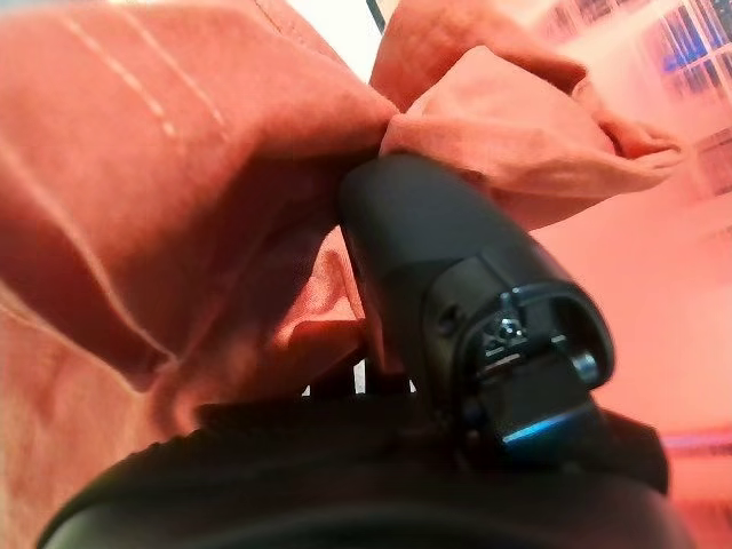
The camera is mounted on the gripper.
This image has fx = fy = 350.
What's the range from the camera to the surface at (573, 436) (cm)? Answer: Approximately 5.1 cm.
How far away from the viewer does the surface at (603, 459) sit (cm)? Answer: Approximately 5.2 cm.
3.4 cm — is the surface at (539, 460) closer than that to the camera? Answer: No.
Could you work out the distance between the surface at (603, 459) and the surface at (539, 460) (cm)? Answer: Approximately 1.0 cm.
